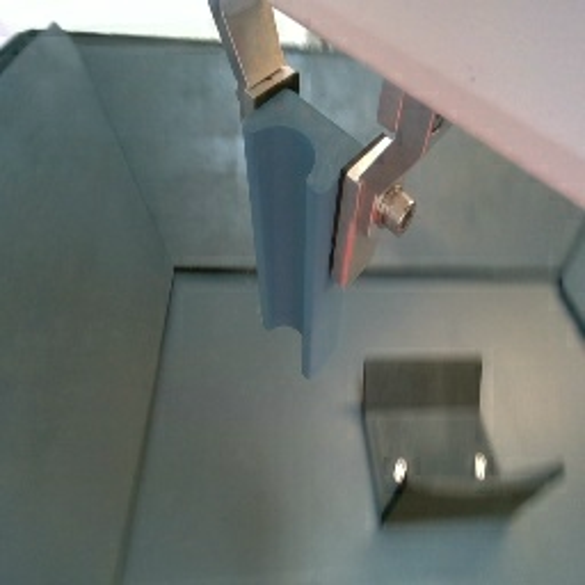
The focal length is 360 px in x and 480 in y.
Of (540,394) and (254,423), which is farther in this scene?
(540,394)

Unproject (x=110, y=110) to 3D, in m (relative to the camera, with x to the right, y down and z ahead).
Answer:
(-0.204, -0.161, 0.414)

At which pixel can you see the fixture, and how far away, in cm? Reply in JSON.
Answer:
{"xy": [449, 437], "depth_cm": 33.8}

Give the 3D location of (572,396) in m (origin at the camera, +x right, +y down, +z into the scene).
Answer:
(0.307, 0.082, 0.380)

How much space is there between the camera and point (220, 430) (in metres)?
0.34

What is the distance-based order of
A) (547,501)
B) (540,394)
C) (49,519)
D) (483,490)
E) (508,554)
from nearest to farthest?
1. (49,519)
2. (483,490)
3. (508,554)
4. (547,501)
5. (540,394)

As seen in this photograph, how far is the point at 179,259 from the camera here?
0.43 m

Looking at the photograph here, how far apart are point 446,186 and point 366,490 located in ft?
0.99

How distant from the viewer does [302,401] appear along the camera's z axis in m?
0.36

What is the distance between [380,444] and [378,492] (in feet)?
0.11

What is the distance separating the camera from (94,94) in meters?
0.41

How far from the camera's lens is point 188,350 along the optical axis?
0.38 metres

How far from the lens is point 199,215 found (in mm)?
426

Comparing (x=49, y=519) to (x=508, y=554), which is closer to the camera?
(x=49, y=519)

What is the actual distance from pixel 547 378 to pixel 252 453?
32.7 centimetres

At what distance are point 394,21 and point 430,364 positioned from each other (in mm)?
315

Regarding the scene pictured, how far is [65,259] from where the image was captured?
1.021ft

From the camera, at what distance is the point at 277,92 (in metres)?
0.13
